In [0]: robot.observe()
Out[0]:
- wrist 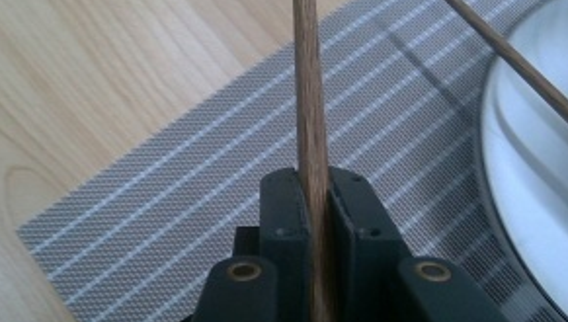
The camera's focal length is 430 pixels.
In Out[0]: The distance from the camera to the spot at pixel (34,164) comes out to 0.180 m.
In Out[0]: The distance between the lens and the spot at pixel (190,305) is 0.167 m.
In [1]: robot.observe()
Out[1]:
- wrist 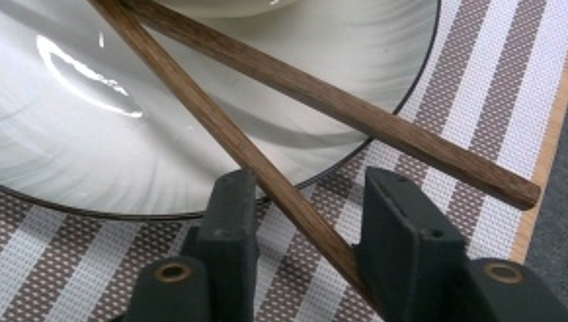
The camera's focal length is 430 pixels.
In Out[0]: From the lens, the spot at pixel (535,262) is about 0.172 m away.
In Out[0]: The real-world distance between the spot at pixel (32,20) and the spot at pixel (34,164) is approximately 0.075 m.
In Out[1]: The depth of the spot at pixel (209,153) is 0.138 m.
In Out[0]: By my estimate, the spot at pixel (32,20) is 0.203 m from the camera.
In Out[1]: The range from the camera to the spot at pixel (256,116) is 0.145 m.
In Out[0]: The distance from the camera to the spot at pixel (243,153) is 0.191 m.
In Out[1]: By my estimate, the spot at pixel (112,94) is 0.142 m from the camera.
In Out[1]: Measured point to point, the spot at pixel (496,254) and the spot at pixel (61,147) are 0.147 m apart.
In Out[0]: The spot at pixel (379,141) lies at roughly 0.198 m from the camera.
